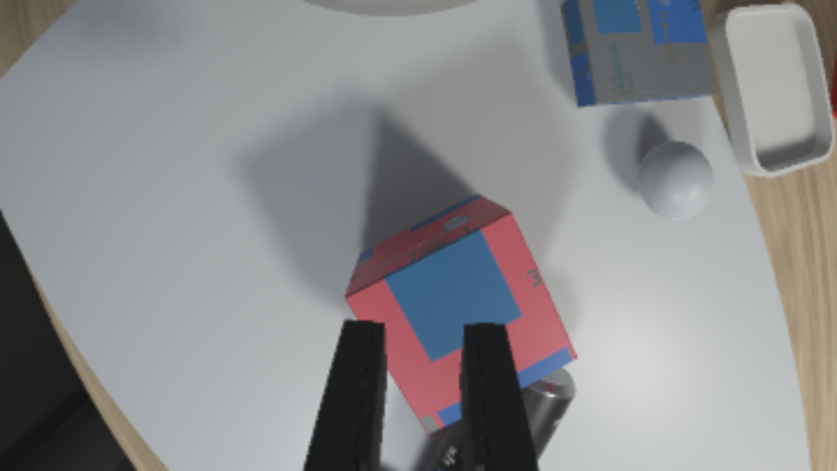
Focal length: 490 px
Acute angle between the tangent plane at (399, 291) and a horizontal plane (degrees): 0 degrees
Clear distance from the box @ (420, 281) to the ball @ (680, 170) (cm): 7.8cm
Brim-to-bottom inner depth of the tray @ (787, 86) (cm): 1.5cm
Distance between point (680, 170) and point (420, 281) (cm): 14.3cm
